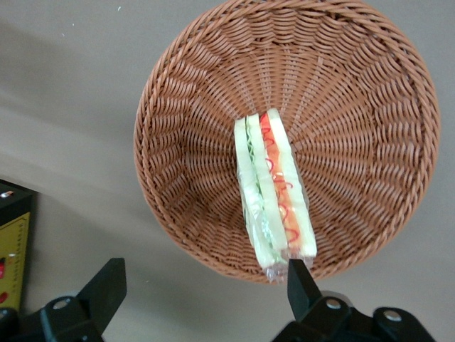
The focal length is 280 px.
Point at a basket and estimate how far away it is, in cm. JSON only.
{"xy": [191, 92], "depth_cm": 30.1}
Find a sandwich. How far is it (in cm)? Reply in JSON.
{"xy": [273, 192], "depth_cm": 23.8}
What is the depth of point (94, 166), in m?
0.35
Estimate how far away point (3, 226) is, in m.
0.32
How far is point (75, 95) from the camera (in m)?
0.33
